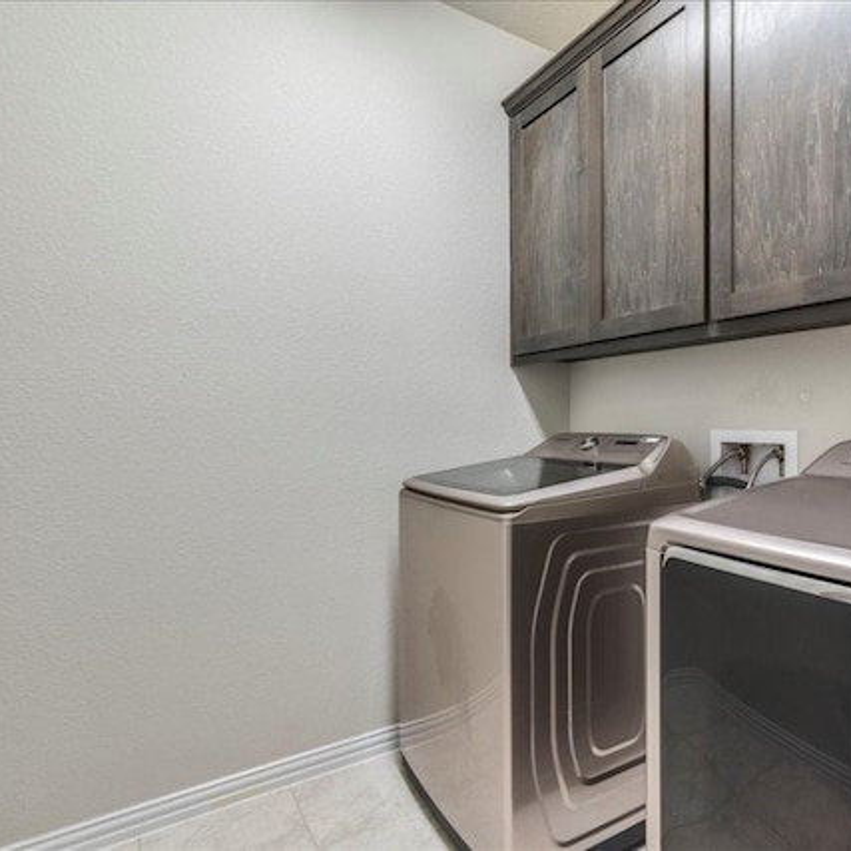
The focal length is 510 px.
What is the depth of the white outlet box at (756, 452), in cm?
146.7
